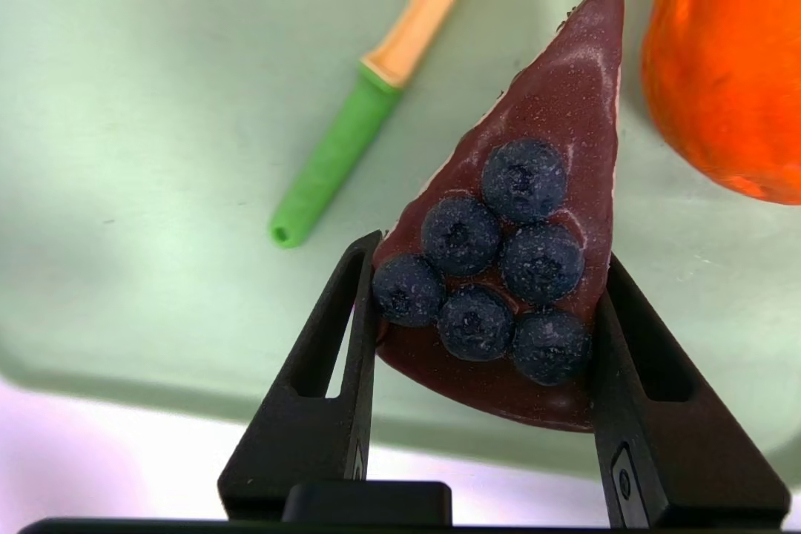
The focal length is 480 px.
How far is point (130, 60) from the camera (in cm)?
18.7
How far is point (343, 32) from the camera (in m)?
0.166
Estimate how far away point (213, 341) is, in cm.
21.5
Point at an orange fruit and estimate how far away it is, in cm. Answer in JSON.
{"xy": [776, 96], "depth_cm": 8.6}
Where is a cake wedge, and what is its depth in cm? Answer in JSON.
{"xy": [517, 282], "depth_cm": 10.4}
